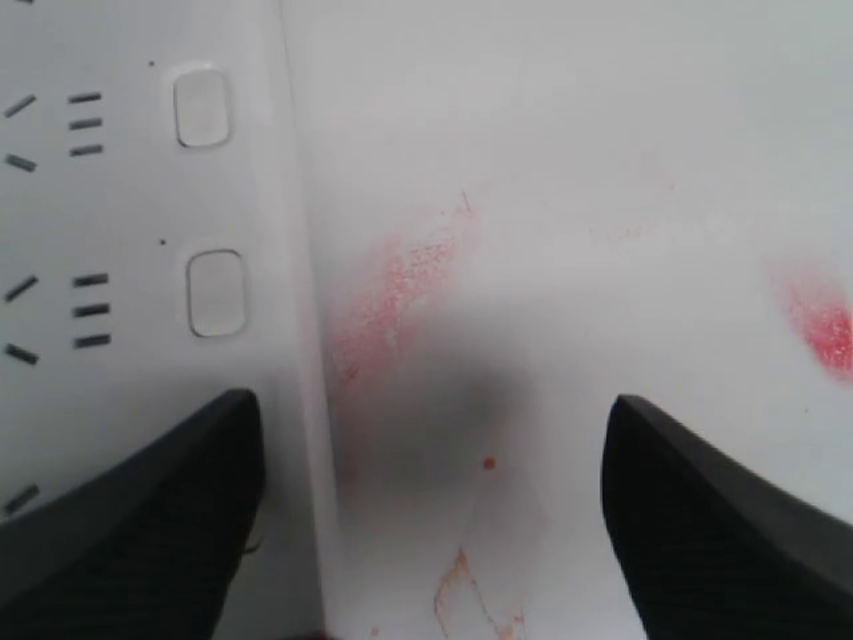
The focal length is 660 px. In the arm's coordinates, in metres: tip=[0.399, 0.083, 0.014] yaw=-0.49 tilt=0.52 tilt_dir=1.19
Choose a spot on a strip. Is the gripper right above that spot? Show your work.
Strip: at (28, 100)
Where the gripper would land: (436, 459)
Gap right in the picture ≈ -0.086 m
Gap up in the picture ≈ 0.074 m
Picture right, in the arm's axes = (cos(yaw), sin(yaw)) = (cos(-0.49), sin(-0.49)) = (0.882, -0.471)
Picture up, in the arm's axes = (-sin(yaw), cos(yaw)) = (0.471, 0.882)
Move = gap right × picture right + gap up × picture up = -0.086 × (0.882, -0.471) + 0.074 × (0.471, 0.882) = (-0.041, 0.106) m
New position = tip + move = (0.399, 0.083) + (-0.041, 0.106) = (0.358, 0.189) m
Length of the move = √((-0.041)² + 0.106²) = 0.114 m
Lined up (within 0.02 m)? 0.114 ≥ 0.02, so no
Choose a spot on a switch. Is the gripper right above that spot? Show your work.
Switch: at (215, 272)
Where the gripper would land: (436, 459)
Gap right in the picture ≈ -0.044 m
Gap up in the picture ≈ 0.039 m
Picture right, in the arm's axes = (cos(yaw), sin(yaw)) = (cos(-0.49), sin(-0.49)) = (0.882, -0.471)
Picture up, in the arm's axes = (-sin(yaw), cos(yaw)) = (0.471, 0.882)
Move = gap right × picture right + gap up × picture up = -0.044 × (0.882, -0.471) + 0.039 × (0.471, 0.882) = (-0.020, 0.055) m
New position = tip + move = (0.399, 0.083) + (-0.020, 0.055) = (0.379, 0.138) m
Length of the move = √((-0.020)² + 0.055²) = 0.059 m
Lined up (within 0.02 m)? 0.059 ≥ 0.02, so no
